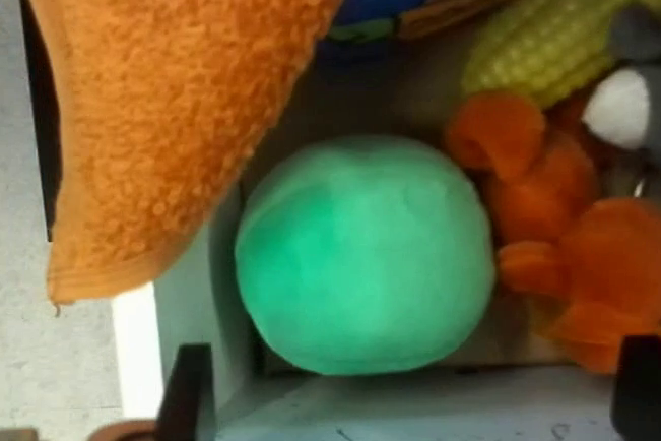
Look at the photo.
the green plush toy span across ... 2.6 inches
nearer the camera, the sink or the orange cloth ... The orange cloth
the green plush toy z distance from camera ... 6.9 inches
